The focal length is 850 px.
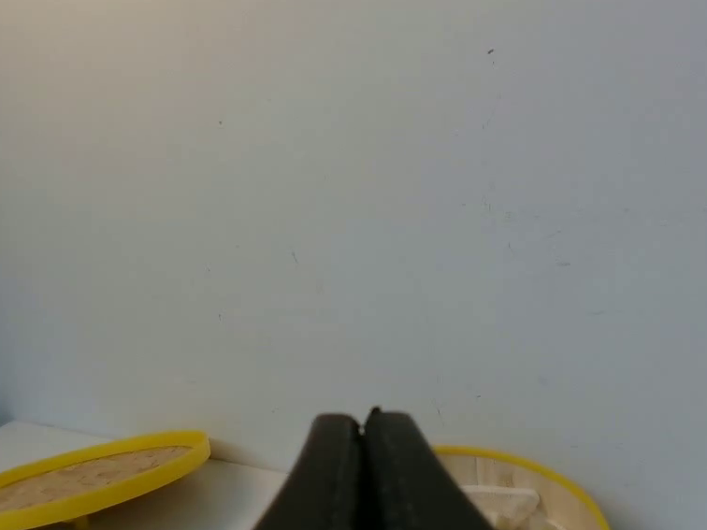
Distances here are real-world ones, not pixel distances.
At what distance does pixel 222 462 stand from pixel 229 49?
1.444 ft

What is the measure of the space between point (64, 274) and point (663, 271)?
0.642 meters

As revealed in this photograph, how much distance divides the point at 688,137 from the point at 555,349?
0.192 meters

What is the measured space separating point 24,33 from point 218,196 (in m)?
0.278

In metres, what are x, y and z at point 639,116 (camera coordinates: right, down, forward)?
(0.196, -0.102, 0.587)

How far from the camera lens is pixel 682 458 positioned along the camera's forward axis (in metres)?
0.649

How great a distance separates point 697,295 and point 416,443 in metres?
0.555

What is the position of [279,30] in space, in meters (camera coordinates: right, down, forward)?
(-0.062, -0.197, 0.707)

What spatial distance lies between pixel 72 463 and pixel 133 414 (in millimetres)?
93

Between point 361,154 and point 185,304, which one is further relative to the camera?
point 185,304

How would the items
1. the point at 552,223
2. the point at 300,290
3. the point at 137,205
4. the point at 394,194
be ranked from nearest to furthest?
the point at 552,223, the point at 394,194, the point at 300,290, the point at 137,205

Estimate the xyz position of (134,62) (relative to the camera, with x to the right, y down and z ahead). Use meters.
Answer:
(-0.208, -0.193, 0.799)

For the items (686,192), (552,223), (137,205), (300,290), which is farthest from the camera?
(137,205)

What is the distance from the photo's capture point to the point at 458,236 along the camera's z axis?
0.684 metres

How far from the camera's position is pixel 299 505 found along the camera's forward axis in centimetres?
8.9

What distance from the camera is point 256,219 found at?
78.4 cm

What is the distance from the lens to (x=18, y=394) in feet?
3.510

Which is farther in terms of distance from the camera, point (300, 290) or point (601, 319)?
point (300, 290)

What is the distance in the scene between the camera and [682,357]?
625 millimetres

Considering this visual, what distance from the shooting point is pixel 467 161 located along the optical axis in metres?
0.660

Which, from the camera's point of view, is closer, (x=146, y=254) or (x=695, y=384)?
(x=695, y=384)

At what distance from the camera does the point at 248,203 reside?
783 millimetres

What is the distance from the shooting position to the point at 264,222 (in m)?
0.780
